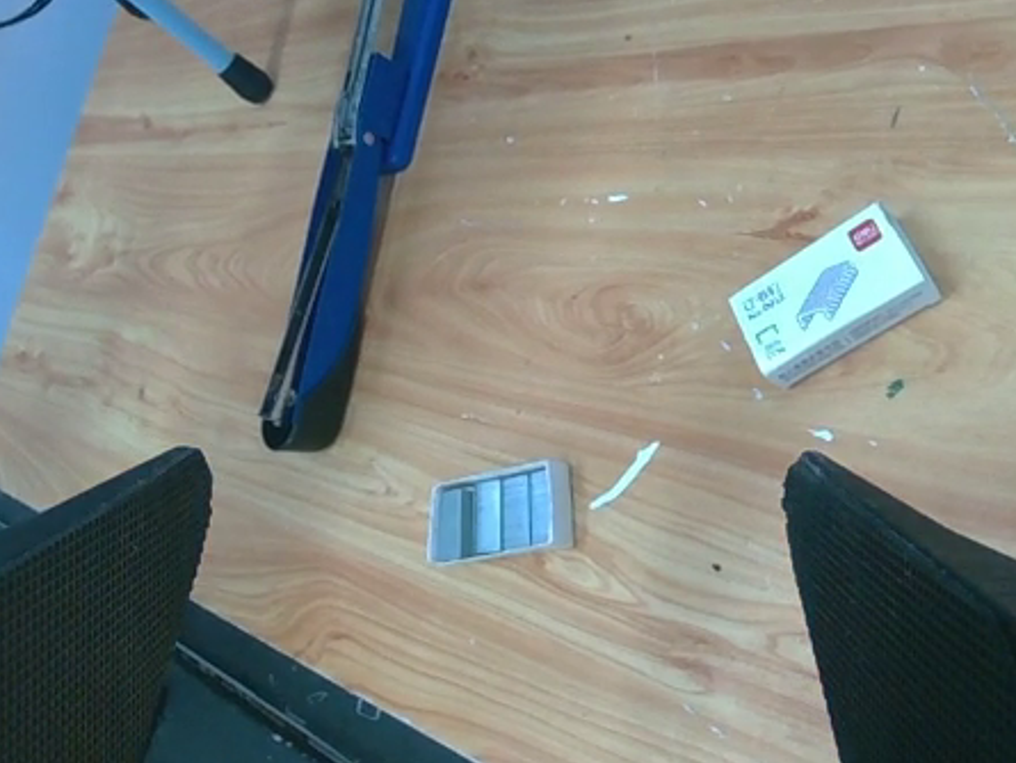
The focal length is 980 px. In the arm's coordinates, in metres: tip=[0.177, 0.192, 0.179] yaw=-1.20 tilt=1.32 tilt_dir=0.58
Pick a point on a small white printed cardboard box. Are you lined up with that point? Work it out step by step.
Small white printed cardboard box: pixel (845, 288)
Spot straight below the gripper: (898, 588)
Offset right in the picture ≈ 0.003 m
Offset up in the picture ≈ 0.083 m
Picture right, in the arm's axes = (cos(yaw), sin(yaw)) = (cos(-1.20), sin(-1.20)) = (0.362, -0.932)
Picture up, in the arm's axes = (-sin(yaw), cos(yaw)) = (0.932, 0.362)
Move = offset right * picture right + offset up * picture up = 0.003 * (0.362, -0.932) + 0.083 * (0.932, 0.362) = (0.078, 0.027) m
Goal = tip + move = (0.177, 0.192) + (0.078, 0.027) = (0.255, 0.219) m
Length of the move = sqrt(0.078^2 + 0.027^2) = 0.083 m
Lined up (within 0.02 m)? 0.083 >= 0.02, so no
